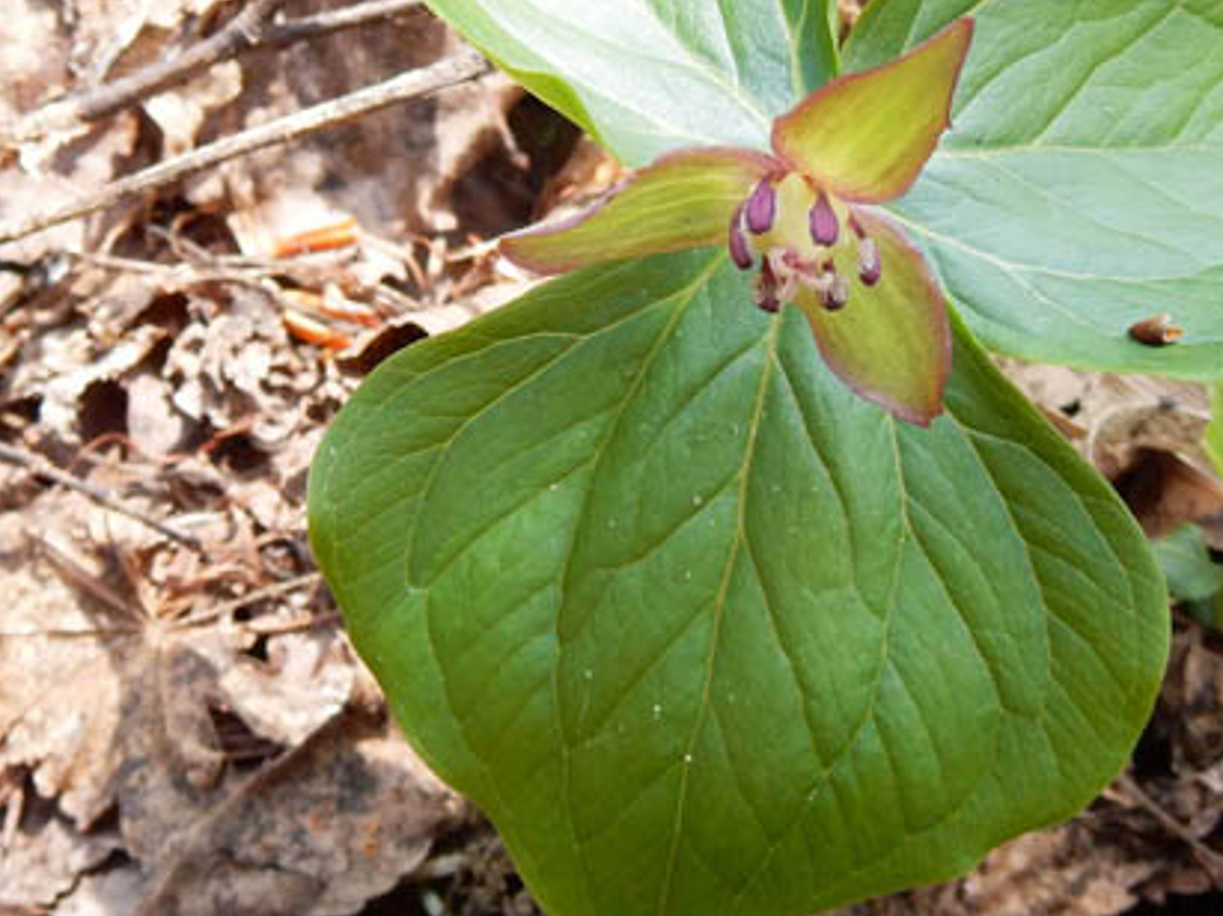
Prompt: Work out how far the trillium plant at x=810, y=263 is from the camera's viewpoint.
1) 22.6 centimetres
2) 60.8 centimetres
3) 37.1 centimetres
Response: 1) 22.6 centimetres

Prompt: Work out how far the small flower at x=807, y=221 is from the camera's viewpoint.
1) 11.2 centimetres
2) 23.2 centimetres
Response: 2) 23.2 centimetres

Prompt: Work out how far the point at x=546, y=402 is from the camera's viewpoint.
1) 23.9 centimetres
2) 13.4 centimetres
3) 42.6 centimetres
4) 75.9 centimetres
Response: 1) 23.9 centimetres

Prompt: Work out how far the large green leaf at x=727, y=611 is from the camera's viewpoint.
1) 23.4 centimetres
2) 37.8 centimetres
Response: 1) 23.4 centimetres

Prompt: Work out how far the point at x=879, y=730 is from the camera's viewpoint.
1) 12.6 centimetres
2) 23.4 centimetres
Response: 2) 23.4 centimetres

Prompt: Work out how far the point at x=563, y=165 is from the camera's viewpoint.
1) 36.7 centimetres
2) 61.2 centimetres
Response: 1) 36.7 centimetres

